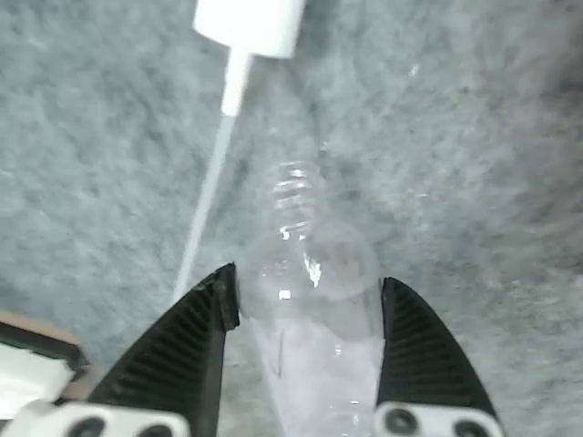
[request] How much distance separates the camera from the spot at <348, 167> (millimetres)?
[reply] 126
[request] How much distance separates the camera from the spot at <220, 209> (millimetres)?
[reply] 137
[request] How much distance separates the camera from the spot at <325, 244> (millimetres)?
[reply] 127
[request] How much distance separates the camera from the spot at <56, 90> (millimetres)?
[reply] 123
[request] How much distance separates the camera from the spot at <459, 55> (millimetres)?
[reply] 109
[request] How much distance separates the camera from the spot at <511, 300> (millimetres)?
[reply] 145
